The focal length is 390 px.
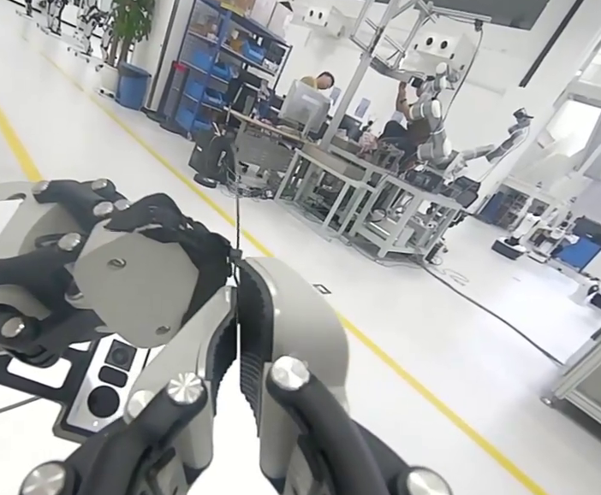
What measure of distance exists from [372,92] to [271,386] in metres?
5.620

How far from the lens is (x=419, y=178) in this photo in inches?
169.60

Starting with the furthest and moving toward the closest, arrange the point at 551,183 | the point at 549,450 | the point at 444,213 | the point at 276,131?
the point at 551,183 → the point at 444,213 → the point at 276,131 → the point at 549,450

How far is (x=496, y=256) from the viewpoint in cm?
638.2

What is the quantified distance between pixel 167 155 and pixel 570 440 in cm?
423.6

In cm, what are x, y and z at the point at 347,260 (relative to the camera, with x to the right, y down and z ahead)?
(40.6, 15.0, 385.1)

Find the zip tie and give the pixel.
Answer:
[237,210]

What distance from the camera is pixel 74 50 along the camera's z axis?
5883 mm

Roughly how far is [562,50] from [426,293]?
14.049 feet

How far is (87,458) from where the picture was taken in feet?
0.215

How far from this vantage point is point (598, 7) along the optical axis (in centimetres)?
589.0

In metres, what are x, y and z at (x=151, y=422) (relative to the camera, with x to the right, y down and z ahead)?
(-0.030, 0.036, 0.070)

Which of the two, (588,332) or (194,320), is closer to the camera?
(194,320)

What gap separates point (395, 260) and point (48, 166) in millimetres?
3601

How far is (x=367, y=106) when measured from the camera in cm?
514.3

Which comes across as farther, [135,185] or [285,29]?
[285,29]

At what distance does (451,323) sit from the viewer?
11.670 ft

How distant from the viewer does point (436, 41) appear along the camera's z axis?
4760 mm
